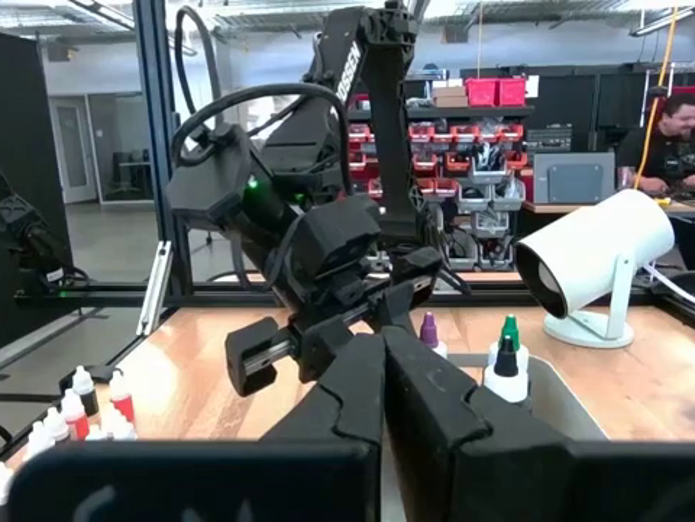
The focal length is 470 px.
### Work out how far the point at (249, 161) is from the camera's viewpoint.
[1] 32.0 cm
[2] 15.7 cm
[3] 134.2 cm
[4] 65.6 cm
1

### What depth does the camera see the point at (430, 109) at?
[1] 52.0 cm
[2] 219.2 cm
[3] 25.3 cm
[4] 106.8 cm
2

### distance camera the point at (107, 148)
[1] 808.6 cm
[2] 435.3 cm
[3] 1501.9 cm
2

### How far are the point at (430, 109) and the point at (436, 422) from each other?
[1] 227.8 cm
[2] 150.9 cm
1

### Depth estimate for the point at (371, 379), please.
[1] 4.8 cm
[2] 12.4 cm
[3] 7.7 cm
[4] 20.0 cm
3

